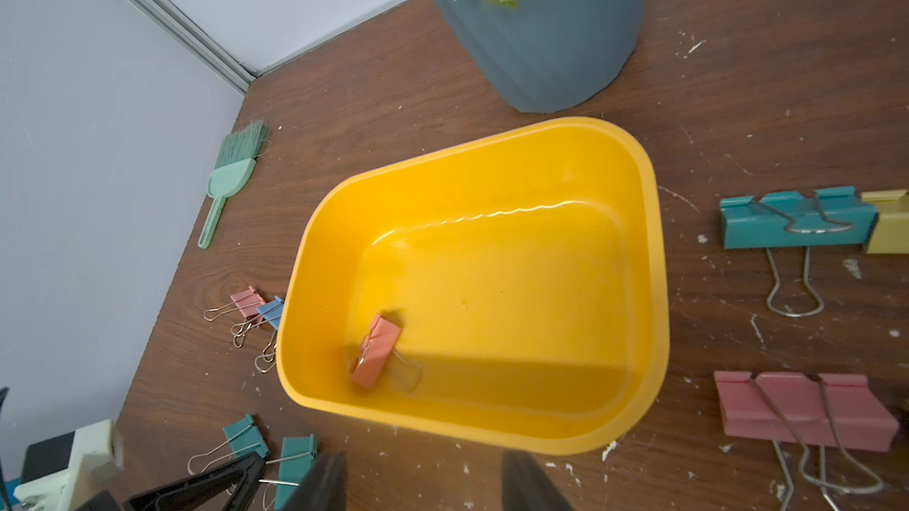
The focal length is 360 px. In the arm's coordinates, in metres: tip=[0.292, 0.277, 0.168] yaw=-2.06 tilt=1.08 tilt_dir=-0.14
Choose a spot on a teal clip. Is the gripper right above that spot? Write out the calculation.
Teal clip: pixel (831, 218)
Spot straight below the gripper: (551, 483)
Error right in the image: about 0.150 m
Error up in the image: about 0.101 m
Image right, in the arm's axes = (cos(yaw), sin(yaw)) = (cos(-2.06), sin(-2.06)) = (-0.470, -0.883)
Image up, in the arm's axes = (-sin(yaw), cos(yaw)) = (0.883, -0.470)
Move = error right * image right + error up * image up = 0.150 * (-0.470, -0.883) + 0.101 * (0.883, -0.470) = (0.019, -0.180) m
New position = tip + move = (0.292, 0.277) + (0.019, -0.180) = (0.311, 0.097) m
Length of the move = sqrt(0.019^2 + (-0.180)^2) = 0.181 m
Lined up (within 0.02 m)? 0.181 >= 0.02, so no
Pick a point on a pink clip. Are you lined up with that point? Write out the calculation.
Pink clip: pixel (759, 422)
Spot straight below the gripper: (551, 483)
Error right in the image: about 0.098 m
Error up in the image: about 0.023 m
Image right, in the arm's axes = (cos(yaw), sin(yaw)) = (cos(-2.06), sin(-2.06)) = (-0.470, -0.883)
Image up, in the arm's axes = (-sin(yaw), cos(yaw)) = (0.883, -0.470)
Move = error right * image right + error up * image up = 0.098 * (-0.470, -0.883) + 0.023 * (0.883, -0.470) = (-0.026, -0.097) m
New position = tip + move = (0.292, 0.277) + (-0.026, -0.097) = (0.266, 0.180) m
Length of the move = sqrt((-0.026)^2 + (-0.097)^2) = 0.100 m
Lined up (within 0.02 m)? 0.100 >= 0.02, so no
